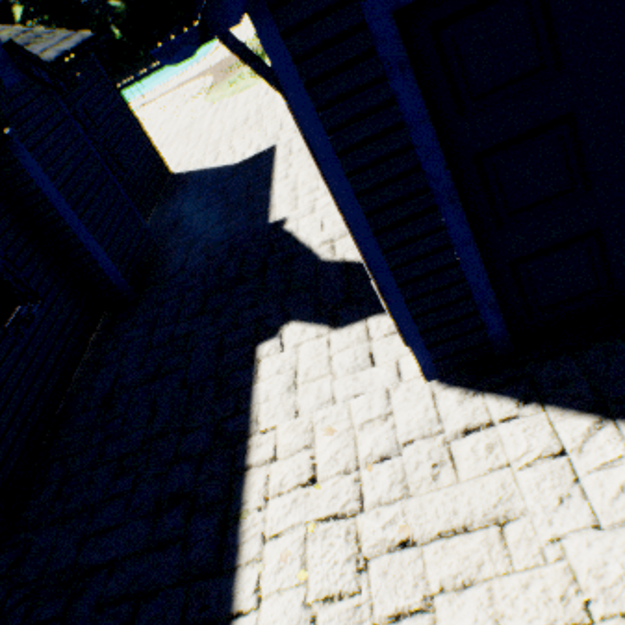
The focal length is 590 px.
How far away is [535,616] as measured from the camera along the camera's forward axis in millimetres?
3418

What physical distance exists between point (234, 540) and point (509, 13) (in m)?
4.21

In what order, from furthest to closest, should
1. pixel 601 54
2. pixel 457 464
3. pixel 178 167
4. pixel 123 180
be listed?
pixel 178 167, pixel 123 180, pixel 457 464, pixel 601 54

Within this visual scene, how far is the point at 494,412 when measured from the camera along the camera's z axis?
4635 millimetres

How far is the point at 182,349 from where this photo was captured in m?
7.52

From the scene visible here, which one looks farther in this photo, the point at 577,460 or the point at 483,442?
the point at 483,442

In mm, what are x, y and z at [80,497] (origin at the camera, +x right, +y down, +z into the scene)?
(-2424, 1929, 6063)

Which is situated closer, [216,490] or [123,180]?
[216,490]

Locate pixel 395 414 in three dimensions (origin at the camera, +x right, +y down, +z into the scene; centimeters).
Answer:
(69, 86, 506)

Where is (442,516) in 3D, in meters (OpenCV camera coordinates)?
(0.88, 1.40, 4.14)

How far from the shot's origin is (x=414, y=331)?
16.0 feet

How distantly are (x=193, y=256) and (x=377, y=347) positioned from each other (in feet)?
16.0

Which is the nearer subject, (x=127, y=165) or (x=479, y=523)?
(x=479, y=523)

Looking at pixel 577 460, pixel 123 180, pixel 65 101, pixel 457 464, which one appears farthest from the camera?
pixel 123 180

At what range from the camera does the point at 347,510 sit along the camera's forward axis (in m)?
4.51

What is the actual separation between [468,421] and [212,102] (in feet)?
56.3

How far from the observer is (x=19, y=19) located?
44409 mm

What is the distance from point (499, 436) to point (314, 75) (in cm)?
285

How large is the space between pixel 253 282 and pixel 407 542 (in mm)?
4683

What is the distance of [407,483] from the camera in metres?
4.48

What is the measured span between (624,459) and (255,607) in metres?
2.68

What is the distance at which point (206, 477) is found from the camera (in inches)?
215

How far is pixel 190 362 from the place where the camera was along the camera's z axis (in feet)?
23.6
